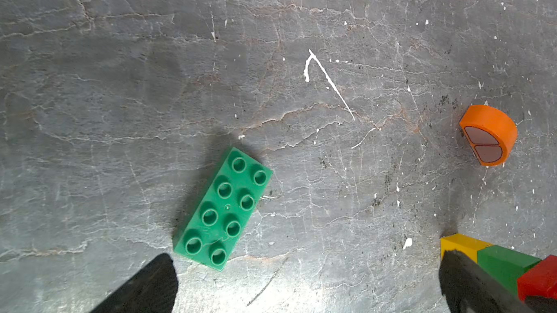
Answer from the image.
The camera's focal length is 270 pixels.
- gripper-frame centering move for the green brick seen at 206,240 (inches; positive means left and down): (2.4, 1.8)
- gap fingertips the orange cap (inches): 11.0
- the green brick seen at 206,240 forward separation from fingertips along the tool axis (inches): 2.0
